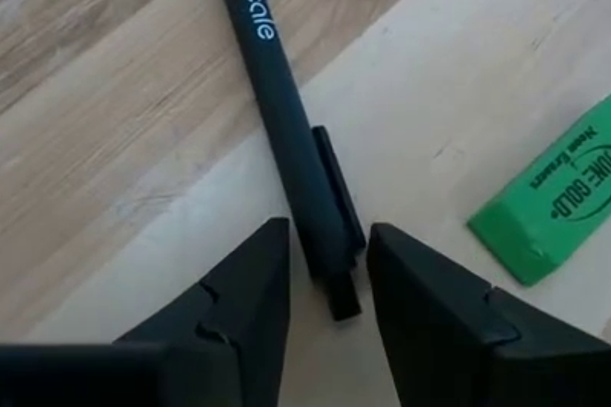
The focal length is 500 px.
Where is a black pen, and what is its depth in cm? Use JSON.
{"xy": [270, 83], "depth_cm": 11.6}
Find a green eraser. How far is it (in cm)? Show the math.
Pixel: (571, 187)
Opposite edges: (540, 154), (602, 222)
Apparent span = sqrt((602 - 540)^2 + (222 - 154)^2) = 92 px
True span ≈ 2.0 cm
Depth = focal length * true span / apparent span = 500 * 2.0 / 92 = 10.9 cm
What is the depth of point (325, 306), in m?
0.109
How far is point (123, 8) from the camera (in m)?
0.125
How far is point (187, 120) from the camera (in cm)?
11.8
